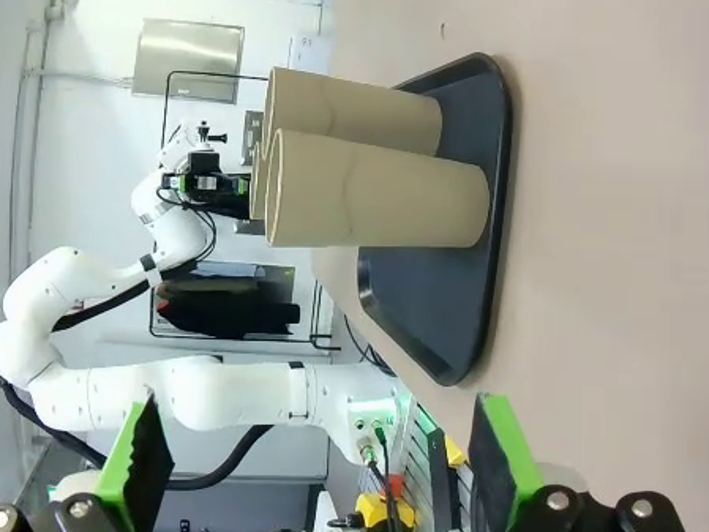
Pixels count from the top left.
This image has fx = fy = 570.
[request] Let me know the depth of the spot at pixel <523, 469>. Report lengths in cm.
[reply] 10.5cm
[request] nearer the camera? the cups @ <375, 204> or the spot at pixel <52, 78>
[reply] the cups @ <375, 204>
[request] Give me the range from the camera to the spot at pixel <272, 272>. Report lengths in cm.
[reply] 426.7cm
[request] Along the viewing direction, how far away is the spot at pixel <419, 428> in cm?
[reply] 89.2cm
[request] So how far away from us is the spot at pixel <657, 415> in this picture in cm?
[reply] 24.0cm
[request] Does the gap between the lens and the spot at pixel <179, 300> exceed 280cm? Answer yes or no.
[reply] yes
